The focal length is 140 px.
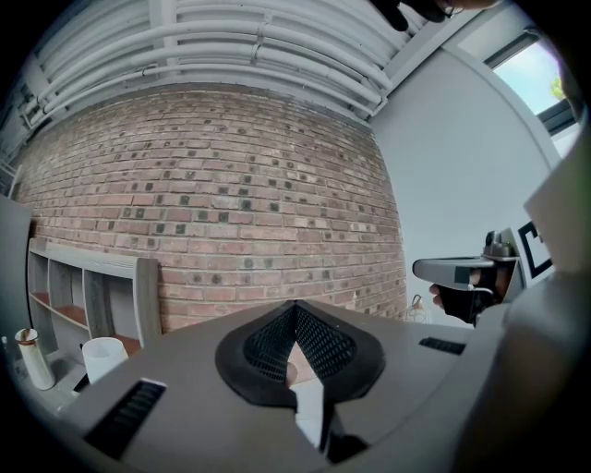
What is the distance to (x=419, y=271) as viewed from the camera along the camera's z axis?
0.486 feet

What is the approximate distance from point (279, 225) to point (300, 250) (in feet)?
0.449

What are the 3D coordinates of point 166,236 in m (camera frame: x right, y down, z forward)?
(-0.471, 0.008, 0.410)

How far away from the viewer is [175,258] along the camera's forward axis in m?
0.410

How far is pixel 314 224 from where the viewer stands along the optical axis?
0.630 metres

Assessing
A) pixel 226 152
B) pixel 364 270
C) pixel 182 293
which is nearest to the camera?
pixel 182 293

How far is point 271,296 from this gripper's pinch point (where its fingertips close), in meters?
0.444

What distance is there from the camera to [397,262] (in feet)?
2.645

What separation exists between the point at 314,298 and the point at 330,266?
161mm

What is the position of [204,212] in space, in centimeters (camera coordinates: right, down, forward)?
(-34.2, -8.3, 47.7)

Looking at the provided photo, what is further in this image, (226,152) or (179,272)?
(226,152)

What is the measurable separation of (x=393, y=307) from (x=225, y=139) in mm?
1358

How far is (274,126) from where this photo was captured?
2.204 ft

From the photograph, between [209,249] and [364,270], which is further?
[364,270]

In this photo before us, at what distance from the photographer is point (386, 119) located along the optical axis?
36.90 inches

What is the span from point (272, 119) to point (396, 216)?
1060mm

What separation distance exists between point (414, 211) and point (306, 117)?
0.996 m

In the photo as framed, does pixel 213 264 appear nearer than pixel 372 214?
Yes

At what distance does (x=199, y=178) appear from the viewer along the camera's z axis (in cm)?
48.9

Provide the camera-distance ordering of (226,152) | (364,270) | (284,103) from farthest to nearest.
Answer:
(284,103) > (364,270) > (226,152)

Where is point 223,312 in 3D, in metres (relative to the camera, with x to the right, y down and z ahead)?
(-0.256, 0.284, 0.431)

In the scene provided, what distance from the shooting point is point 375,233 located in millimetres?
770

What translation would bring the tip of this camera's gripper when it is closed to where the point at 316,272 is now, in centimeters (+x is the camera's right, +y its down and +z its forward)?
(8.7, 11.2, 47.8)

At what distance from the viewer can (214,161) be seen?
1.713ft

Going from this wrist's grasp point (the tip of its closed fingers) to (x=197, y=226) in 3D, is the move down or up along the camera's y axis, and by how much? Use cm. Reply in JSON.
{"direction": "up", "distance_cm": 8.0}

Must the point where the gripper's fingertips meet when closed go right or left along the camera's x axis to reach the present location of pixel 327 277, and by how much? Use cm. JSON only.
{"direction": "right", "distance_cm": 14.1}

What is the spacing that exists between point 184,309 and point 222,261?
0.229m
